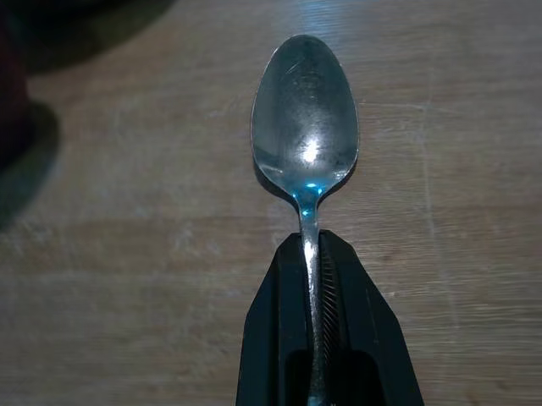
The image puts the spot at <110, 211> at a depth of 0.120 metres.
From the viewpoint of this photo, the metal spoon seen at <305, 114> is 0.119 metres away.
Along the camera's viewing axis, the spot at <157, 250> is 0.112 metres out.
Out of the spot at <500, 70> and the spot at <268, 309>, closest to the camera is the spot at <268, 309>.
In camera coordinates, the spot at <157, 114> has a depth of 0.135 metres.
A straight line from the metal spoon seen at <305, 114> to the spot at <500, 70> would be 0.076 metres long.
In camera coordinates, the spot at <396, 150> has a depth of 0.118 metres.
